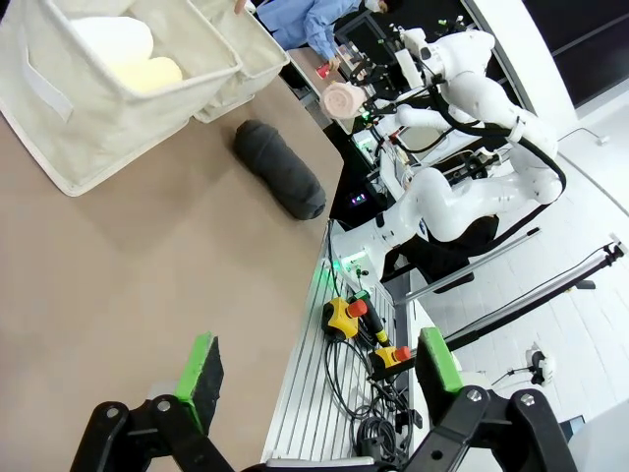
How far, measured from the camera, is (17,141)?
0.852ft

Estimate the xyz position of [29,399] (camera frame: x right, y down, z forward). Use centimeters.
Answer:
(-21.3, 11.8, 18.7)

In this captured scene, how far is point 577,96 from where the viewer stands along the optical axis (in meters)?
3.183

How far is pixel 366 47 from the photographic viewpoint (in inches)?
166.34

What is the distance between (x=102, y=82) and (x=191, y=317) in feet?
0.826

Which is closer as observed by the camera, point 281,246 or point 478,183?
point 281,246

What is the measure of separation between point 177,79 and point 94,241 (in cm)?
25.8

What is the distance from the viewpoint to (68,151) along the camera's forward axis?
10.77 inches

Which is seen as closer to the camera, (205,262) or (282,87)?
(205,262)

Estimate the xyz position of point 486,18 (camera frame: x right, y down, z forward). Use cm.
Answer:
(194.4, -251.1, 309.7)

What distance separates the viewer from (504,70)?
3385 mm

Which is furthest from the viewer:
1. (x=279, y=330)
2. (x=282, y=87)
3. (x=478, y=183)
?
(x=282, y=87)

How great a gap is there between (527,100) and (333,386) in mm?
4157

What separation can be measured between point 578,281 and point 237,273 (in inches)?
26.37

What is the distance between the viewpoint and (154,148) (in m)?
0.435

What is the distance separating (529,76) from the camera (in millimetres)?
3271

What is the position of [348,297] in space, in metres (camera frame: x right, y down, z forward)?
(0.099, 0.157, 1.002)

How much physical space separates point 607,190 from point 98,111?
11.401 ft

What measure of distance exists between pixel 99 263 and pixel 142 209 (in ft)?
0.310

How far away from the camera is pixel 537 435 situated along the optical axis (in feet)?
0.232

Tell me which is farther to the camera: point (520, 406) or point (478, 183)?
point (478, 183)

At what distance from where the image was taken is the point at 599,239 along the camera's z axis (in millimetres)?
2108

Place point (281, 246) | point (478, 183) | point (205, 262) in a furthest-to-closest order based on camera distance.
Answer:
1. point (478, 183)
2. point (281, 246)
3. point (205, 262)
